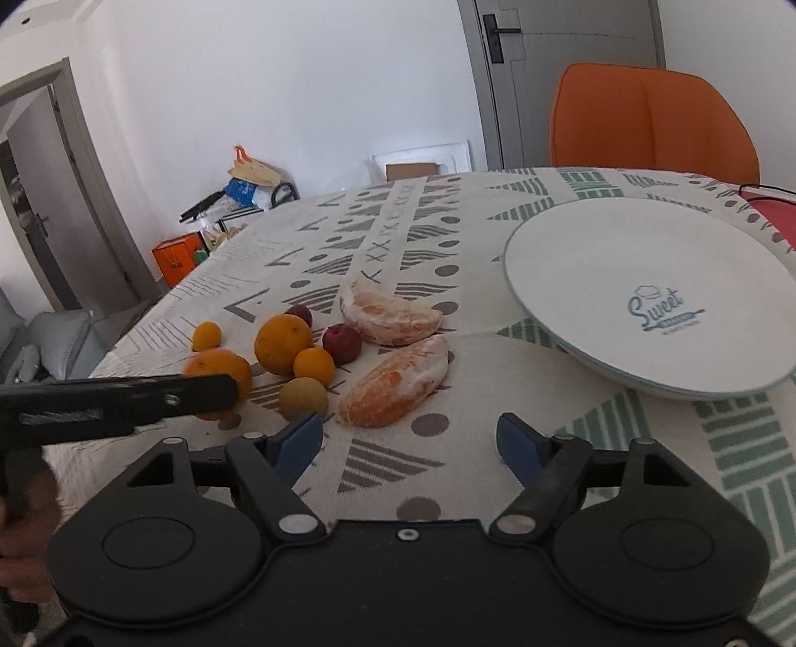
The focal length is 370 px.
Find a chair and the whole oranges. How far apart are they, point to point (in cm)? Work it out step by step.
Chair: at (652, 120), depth ≈ 54.8 cm
Whole oranges: at (284, 344), depth ≈ 21.4 cm
Difference across the image ≈ 72.1 cm
Depth difference = 54.8 − 21.4 = 33.4 cm
Total distance = √(difference across the image² + depth difference²) = √(72.1² + 33.4²) = 79.5 cm
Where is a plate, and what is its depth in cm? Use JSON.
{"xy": [597, 279], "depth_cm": 23.0}
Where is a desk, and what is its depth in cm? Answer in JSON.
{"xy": [473, 478], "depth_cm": 15.2}
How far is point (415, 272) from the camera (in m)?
0.294
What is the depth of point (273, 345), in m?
0.213
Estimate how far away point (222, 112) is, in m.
1.583
